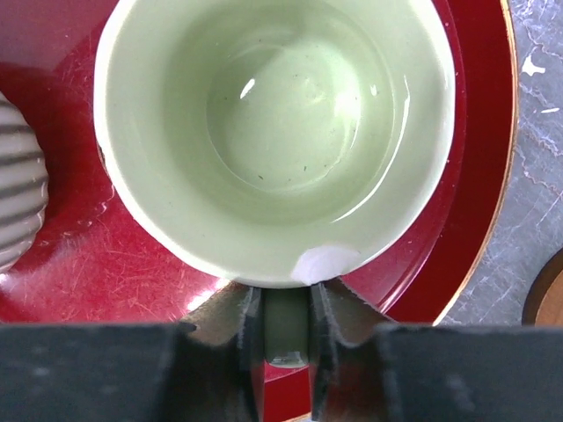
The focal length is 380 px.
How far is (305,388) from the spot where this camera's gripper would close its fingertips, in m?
0.094

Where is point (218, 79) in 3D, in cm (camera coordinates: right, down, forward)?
(-2.3, -4.8, 14.0)

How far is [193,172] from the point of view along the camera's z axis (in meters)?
0.126

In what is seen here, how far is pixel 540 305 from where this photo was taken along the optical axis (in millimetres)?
189

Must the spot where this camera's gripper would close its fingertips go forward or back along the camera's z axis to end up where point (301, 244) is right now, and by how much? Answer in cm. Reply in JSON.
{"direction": "back", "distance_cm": 3.9}

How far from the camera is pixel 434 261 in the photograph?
0.185 metres

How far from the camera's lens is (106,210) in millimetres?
193

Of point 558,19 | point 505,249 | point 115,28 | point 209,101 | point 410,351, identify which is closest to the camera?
point 410,351

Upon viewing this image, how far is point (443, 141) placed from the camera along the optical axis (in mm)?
96

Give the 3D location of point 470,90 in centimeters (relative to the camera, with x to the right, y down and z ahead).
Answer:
(8.4, -5.4, 16.7)

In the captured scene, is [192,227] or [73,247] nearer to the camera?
[192,227]

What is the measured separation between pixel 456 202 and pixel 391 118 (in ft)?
0.289

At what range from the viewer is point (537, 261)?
195 millimetres

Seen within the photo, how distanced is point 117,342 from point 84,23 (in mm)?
183

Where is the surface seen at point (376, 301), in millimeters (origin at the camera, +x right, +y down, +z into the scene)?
(50, 47, 198)

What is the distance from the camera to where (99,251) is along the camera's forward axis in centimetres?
19.8

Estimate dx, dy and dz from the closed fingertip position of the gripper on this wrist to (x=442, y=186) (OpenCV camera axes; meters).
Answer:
(0.075, -0.029, 0.033)

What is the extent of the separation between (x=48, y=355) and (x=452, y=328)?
3.6 cm

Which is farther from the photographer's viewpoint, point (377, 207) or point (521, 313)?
point (521, 313)

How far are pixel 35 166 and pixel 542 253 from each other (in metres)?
0.244

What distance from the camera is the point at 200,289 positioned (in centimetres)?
20.1

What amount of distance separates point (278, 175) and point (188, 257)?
0.064 m

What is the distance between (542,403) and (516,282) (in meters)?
0.200

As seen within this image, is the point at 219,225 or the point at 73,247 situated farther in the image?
the point at 73,247

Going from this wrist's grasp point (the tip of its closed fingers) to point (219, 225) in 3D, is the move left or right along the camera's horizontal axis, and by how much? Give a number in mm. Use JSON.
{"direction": "left", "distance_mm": 21}

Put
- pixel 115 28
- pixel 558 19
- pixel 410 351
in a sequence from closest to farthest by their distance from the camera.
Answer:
pixel 410 351, pixel 115 28, pixel 558 19

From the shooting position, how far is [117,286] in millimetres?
203
